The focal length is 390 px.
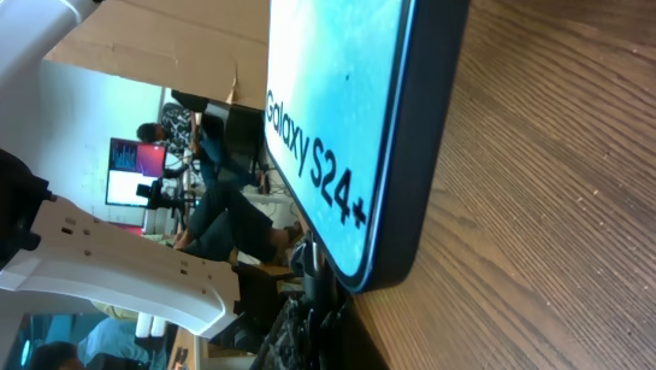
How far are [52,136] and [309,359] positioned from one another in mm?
4423

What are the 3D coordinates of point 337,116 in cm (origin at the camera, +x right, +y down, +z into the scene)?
(0.1, -1.1, 6.0)

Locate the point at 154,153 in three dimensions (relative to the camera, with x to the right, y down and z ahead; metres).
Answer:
(-1.189, -0.215, 2.679)

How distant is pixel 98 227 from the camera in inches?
12.99

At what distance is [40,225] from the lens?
0.287 m

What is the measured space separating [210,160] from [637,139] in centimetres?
370.2

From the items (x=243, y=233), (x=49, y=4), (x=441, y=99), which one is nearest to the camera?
(x=441, y=99)

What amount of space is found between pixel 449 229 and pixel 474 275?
0.163ft

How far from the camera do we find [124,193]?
257.9 centimetres

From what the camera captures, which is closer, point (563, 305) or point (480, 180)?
point (563, 305)

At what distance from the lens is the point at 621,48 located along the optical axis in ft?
0.787

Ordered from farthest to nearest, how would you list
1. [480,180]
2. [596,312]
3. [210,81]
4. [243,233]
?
[243,233], [210,81], [480,180], [596,312]

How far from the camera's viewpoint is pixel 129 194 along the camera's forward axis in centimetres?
258.6

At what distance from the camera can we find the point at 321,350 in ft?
0.235

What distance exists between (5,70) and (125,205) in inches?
105.53

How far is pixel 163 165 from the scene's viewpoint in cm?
267.7

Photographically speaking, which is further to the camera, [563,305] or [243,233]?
[243,233]

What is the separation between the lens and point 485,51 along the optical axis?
345mm

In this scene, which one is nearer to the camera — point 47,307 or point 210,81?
point 210,81

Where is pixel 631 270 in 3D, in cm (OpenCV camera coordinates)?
(17.4, 4.9, 22.2)

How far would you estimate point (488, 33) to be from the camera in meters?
0.346

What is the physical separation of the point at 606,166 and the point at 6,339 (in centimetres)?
487.1
